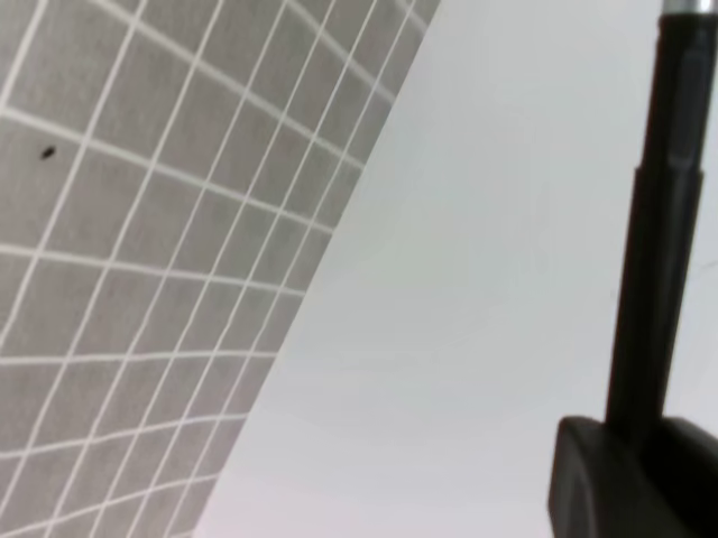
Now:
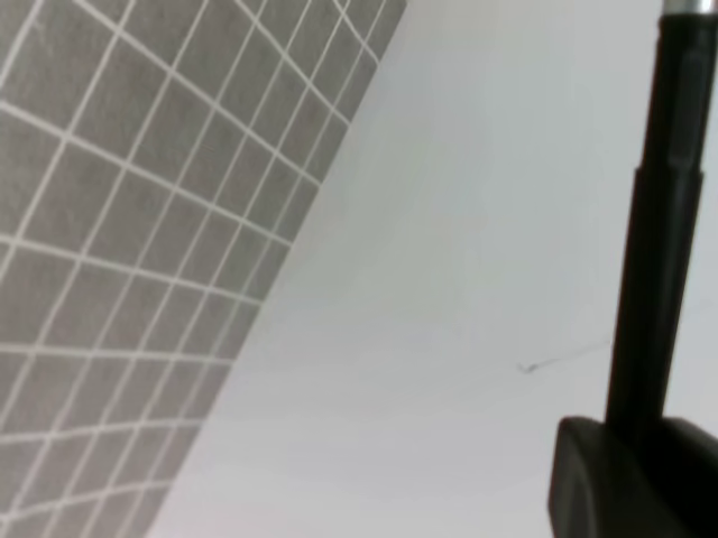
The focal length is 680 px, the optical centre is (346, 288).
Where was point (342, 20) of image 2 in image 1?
out of view
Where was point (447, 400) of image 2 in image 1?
[530, 330]
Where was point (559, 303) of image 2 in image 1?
hidden
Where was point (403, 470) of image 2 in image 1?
[482, 402]
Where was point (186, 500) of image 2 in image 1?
[257, 430]
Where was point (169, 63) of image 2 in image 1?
out of view
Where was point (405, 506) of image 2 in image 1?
[484, 439]
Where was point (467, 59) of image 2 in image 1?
out of view
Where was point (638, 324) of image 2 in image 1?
on the gripper
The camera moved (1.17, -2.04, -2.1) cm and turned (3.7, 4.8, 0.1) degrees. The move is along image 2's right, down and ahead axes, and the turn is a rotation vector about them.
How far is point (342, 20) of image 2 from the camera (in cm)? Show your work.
In image 1: out of view, so can't triangulate
Depth by eye: about 42.9 cm
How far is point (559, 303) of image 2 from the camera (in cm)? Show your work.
In image 1: hidden, so can't triangulate
Depth by eye: about 41.8 cm
